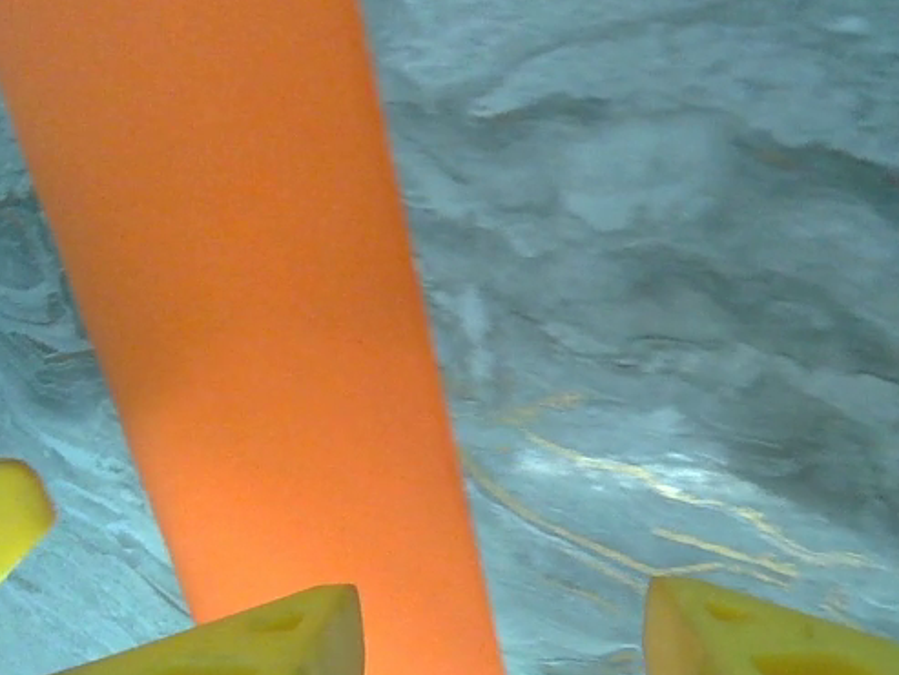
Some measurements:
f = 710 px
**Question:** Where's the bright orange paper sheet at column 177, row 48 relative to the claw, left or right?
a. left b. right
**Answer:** a

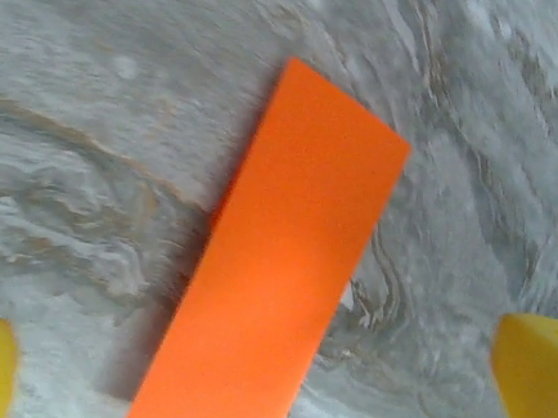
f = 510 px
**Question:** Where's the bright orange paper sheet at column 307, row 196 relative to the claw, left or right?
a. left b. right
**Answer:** b

